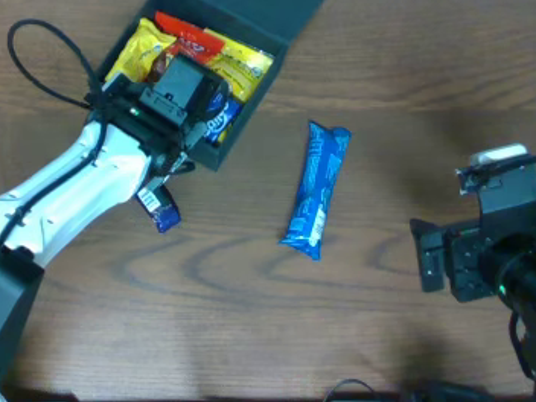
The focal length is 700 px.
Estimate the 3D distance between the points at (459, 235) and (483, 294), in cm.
6.3
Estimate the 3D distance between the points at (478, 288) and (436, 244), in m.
0.053
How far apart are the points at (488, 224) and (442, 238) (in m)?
0.040
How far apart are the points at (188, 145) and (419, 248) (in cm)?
28.8
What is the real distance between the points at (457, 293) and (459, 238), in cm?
5.4
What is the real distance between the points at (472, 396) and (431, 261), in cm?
17.6
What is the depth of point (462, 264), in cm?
60.9
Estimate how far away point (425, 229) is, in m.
0.625
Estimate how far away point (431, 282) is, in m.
0.645
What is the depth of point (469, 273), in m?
0.613
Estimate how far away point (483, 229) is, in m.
0.606
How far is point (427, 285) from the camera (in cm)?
64.6
